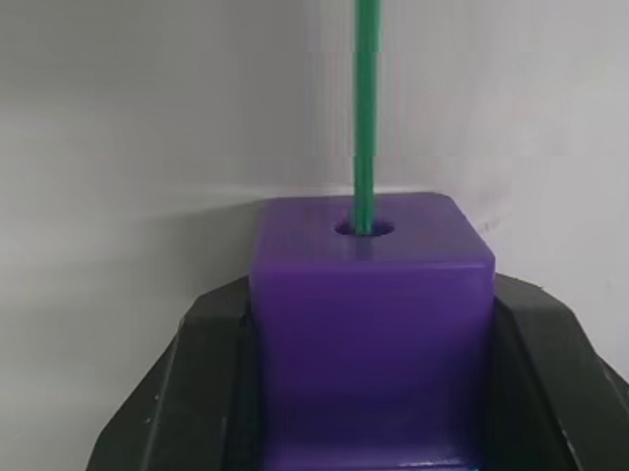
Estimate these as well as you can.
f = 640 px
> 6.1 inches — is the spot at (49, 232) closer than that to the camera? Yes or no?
Yes.
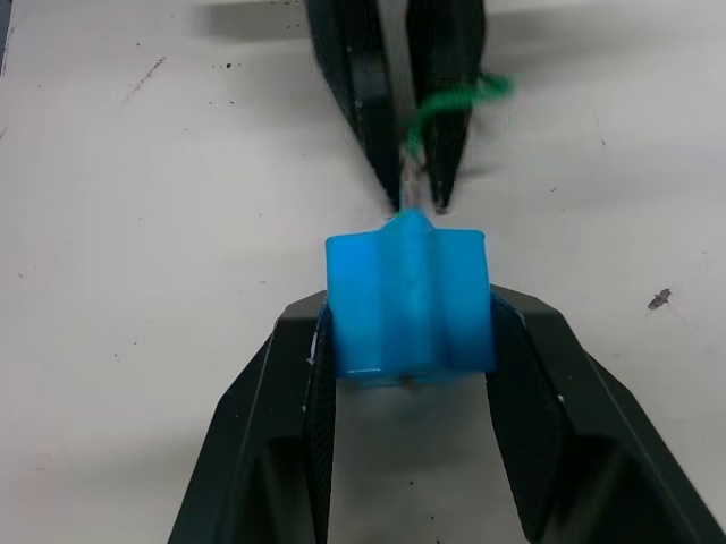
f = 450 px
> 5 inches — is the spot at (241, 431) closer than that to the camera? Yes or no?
Yes.
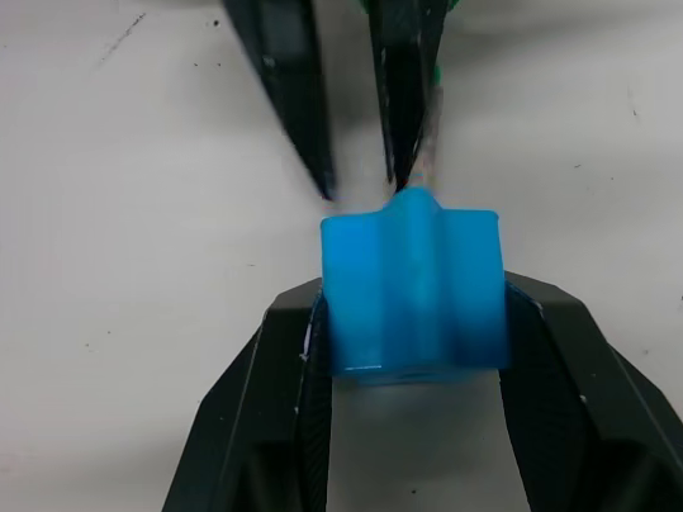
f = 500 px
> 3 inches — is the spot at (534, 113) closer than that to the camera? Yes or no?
No.
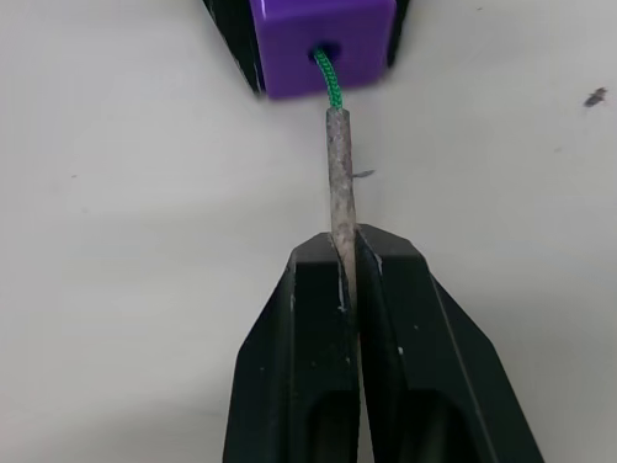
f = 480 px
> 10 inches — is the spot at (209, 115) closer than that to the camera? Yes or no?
Yes.
